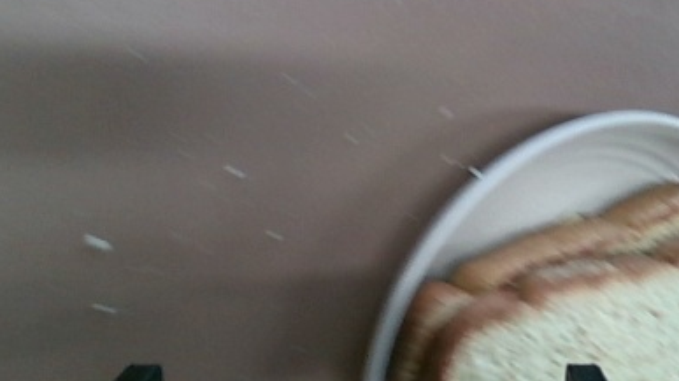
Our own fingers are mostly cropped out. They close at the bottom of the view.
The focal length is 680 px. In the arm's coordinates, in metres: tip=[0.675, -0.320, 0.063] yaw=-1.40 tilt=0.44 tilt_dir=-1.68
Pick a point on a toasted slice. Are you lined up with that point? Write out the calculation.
Toasted slice: pixel (674, 325)
Going straight down, the gripper lands at: (288, 267)
Gap right in the picture ≈ 0.130 m
Gap up in the picture ≈ -0.031 m
Picture right, in the arm's axes = (cos(yaw), sin(yaw)) = (cos(-1.40), sin(-1.40)) = (0.170, -0.985)
Picture up, in the arm's axes = (-sin(yaw), cos(yaw)) = (0.985, 0.170)
Move = gap right * picture right + gap up * picture up = 0.130 * (0.170, -0.985) + (-0.031) * (0.985, 0.170) = (-0.008, -0.133) m
Goal = tip + move = (0.675, -0.320) + (-0.008, -0.133) = (0.667, -0.453) m
Distance to move = sqrt((-0.008)^2 + (-0.133)^2) = 0.133 m
Lined up (within 0.02 m)? 0.133 >= 0.02, so no
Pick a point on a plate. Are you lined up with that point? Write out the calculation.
Plate: pixel (581, 165)
Going straight down, the gripper lands at: (288, 267)
Gap right in the picture ≈ 0.112 m
Gap up in the picture ≈ 0.023 m
Picture right, in the arm's axes = (cos(yaw), sin(yaw)) = (cos(-1.40), sin(-1.40)) = (0.170, -0.985)
Picture up, in the arm's axes = (-sin(yaw), cos(yaw)) = (0.985, 0.170)
Move = gap right * picture right + gap up * picture up = 0.112 * (0.170, -0.985) + 0.023 * (0.985, 0.170) = (0.042, -0.106) m
Goal = tip + move = (0.675, -0.320) + (0.042, -0.106) = (0.717, -0.426) m
Distance to move = sqrt(0.042^2 + (-0.106)^2) = 0.114 m
Lined up (within 0.02 m)? 0.114 >= 0.02, so no
